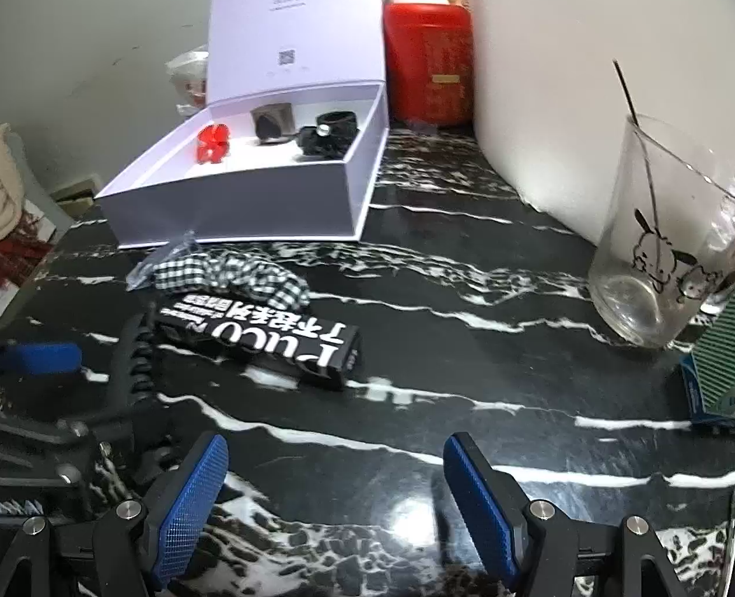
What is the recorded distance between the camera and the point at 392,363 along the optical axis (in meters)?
0.174

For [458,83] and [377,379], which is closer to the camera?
[377,379]

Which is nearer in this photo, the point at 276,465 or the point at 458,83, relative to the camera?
the point at 276,465

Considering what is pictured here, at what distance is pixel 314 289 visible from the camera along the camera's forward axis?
0.214 m

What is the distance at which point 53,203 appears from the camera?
0.690 metres

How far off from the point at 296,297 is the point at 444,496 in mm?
121

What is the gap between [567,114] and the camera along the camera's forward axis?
0.653 feet

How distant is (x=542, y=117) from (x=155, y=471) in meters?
0.325

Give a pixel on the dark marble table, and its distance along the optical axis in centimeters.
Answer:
[402, 407], 15.7 centimeters

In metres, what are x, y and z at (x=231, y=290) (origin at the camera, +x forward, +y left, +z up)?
(0.185, 0.073, 0.005)

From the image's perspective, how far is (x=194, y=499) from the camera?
0.077m

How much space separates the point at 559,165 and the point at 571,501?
22.1cm

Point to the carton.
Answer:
(262,337)

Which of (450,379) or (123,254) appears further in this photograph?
(123,254)

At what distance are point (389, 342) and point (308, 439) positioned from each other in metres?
0.065

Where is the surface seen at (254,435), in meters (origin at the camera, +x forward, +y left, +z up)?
(0.151, 0.052, -0.063)

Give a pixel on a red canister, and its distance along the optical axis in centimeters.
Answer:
[428,57], 32.1 centimeters

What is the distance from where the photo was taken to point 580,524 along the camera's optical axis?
0.216ft

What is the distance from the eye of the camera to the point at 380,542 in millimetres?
116

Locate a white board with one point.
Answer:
(606, 57)

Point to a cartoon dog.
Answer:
(664,267)

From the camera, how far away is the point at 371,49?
336mm
